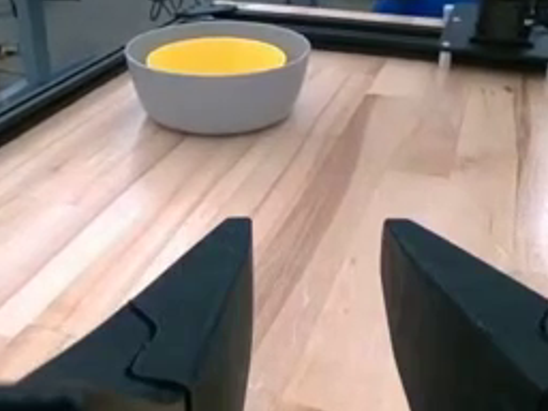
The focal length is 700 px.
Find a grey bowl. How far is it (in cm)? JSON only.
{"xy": [217, 82], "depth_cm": 54.7}
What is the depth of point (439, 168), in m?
0.525
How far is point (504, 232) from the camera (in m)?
0.447
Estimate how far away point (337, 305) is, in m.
0.376
